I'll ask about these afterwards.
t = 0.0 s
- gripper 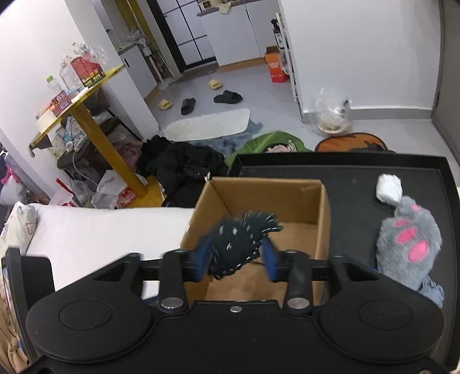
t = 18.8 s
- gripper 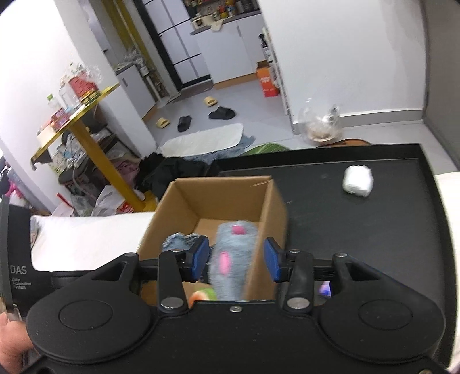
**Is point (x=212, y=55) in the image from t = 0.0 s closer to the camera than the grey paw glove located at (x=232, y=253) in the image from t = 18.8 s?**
No

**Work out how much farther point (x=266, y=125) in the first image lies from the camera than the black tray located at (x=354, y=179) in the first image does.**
89.2 cm

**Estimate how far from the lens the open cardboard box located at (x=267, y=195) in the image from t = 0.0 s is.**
25.7 cm

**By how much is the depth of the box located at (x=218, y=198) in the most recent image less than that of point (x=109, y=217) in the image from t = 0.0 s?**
13.7 cm

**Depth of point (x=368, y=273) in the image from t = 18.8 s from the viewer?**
7.1 cm

